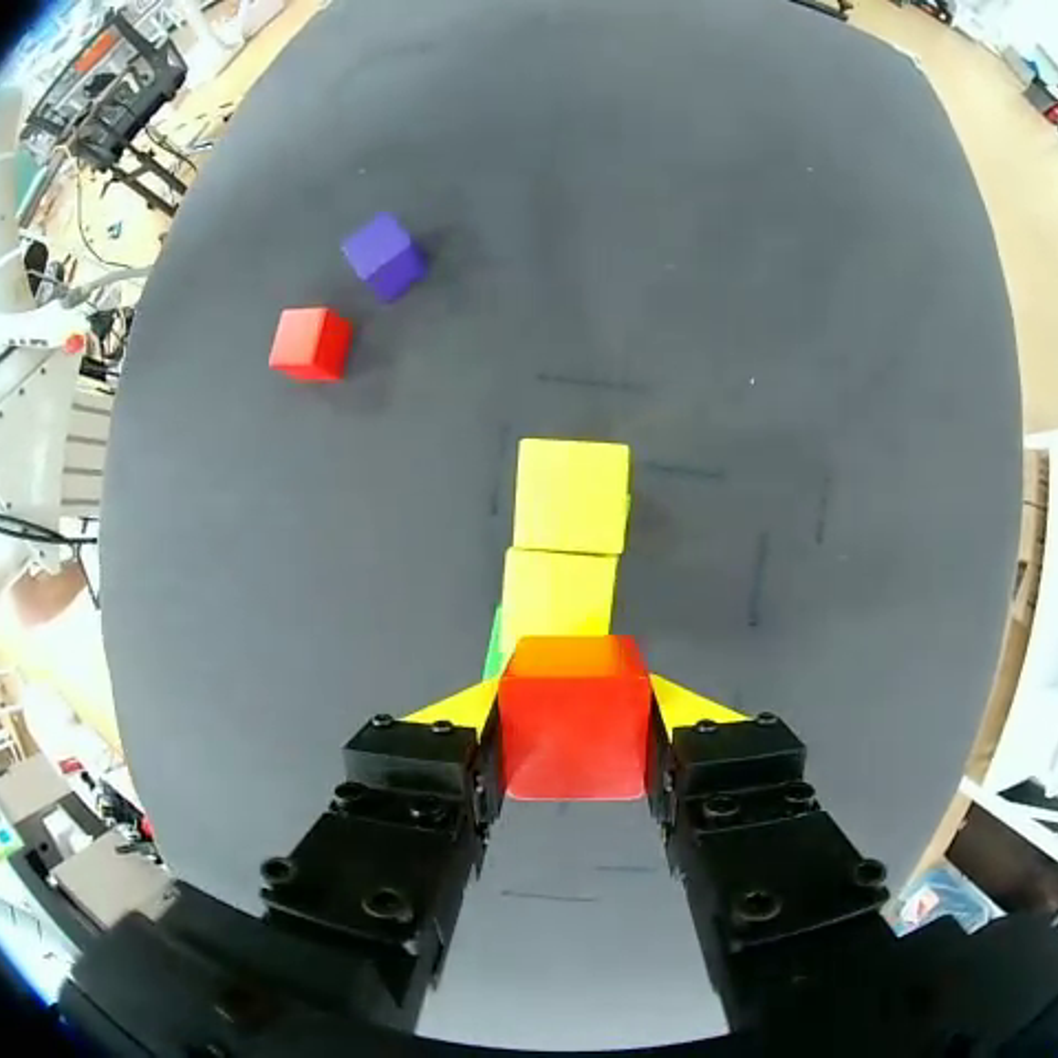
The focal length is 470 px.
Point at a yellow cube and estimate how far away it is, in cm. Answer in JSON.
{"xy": [574, 483], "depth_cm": 12.7}
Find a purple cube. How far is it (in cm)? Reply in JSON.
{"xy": [380, 252], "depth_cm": 18.4}
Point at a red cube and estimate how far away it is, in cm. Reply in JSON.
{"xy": [309, 342], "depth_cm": 18.3}
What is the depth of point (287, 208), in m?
0.211
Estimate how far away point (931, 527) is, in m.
0.220
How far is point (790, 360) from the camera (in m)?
0.218
